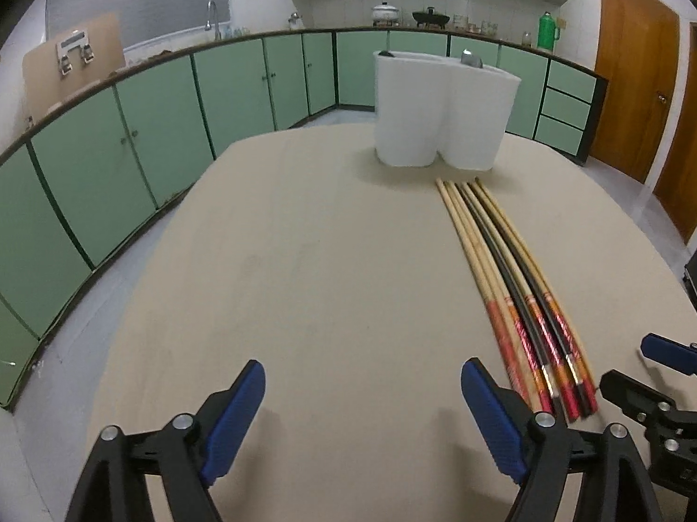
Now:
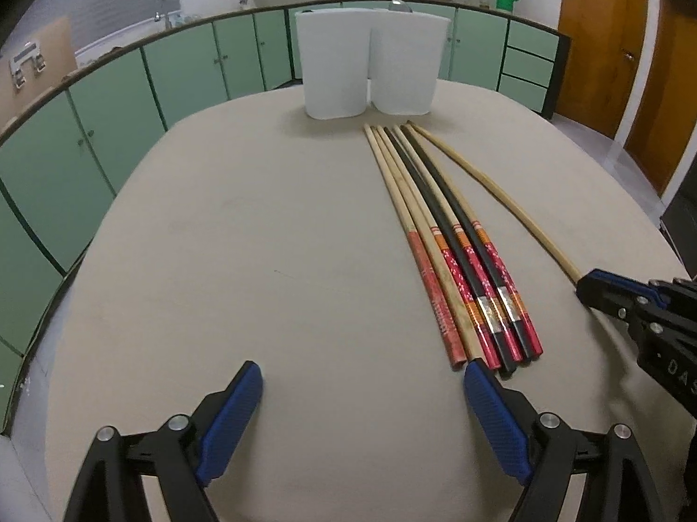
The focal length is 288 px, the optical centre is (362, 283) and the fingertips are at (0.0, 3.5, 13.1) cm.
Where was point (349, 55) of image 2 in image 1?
[428, 107]
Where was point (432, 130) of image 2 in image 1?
[495, 189]
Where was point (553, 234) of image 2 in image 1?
[603, 304]
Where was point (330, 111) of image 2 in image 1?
[402, 159]
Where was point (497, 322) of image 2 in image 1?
[559, 387]
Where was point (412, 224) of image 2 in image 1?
[490, 293]
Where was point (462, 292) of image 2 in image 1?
[529, 359]
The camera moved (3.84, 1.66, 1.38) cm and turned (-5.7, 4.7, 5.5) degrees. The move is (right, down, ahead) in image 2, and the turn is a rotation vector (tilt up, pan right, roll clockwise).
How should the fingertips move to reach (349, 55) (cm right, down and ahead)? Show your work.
Match in image 1: (428, 107)
Lens distortion: too large to triangulate
Depth by eye ~ 20.6 cm
Right of the camera ~ -1.2 cm
Down from the camera ~ -21.4 cm
Offset = (right, down, depth) - fingertips = (-1.2, -21.4, 20.6) - (0.0, 3.5, 13.1) = (-1.2, -24.9, 7.5) cm
Between the fingers? no
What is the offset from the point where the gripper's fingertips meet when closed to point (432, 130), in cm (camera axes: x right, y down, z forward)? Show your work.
Match in image 1: (495, 189)
Lens distortion: too large to triangulate
Depth by eye ~ 25.2 cm
Right of the camera ~ 7.0 cm
Down from the camera ~ -15.3 cm
Offset = (right, down, depth) - fingertips = (7.0, -15.3, 25.2) - (0.0, 3.5, 13.1) = (7.0, -18.8, 12.1) cm
Between the fingers? no
